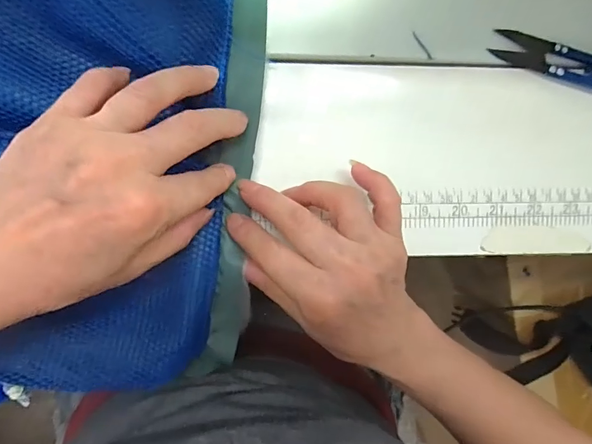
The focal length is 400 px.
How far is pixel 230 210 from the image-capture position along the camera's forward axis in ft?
0.814

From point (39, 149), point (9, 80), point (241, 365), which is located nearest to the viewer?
point (39, 149)

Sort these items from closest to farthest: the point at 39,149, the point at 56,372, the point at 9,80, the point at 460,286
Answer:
the point at 39,149, the point at 9,80, the point at 56,372, the point at 460,286

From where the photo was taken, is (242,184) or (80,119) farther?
(242,184)

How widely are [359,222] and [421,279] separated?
2.248 ft

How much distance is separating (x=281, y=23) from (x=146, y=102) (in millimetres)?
108

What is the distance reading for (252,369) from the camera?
311 mm

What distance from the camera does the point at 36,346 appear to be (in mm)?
234

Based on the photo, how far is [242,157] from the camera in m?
0.245

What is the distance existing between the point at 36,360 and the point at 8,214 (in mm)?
116

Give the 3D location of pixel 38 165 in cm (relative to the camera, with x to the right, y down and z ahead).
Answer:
(-10.9, -2.4, 17.0)

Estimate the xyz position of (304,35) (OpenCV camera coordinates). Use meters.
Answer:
(0.005, -0.114, 0.247)

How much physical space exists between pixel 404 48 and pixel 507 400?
24.8 centimetres

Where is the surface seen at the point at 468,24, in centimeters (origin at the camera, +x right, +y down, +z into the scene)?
(10.7, -12.2, 25.2)

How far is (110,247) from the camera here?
0.570 ft

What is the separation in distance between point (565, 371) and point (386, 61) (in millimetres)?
512

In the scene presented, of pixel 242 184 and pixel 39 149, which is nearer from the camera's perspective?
pixel 39 149

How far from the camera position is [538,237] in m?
0.269

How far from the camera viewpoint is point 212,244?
24.4cm

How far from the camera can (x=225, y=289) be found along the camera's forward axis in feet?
0.813

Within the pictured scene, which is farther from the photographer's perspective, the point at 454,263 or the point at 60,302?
the point at 454,263

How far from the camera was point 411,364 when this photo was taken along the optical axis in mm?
255
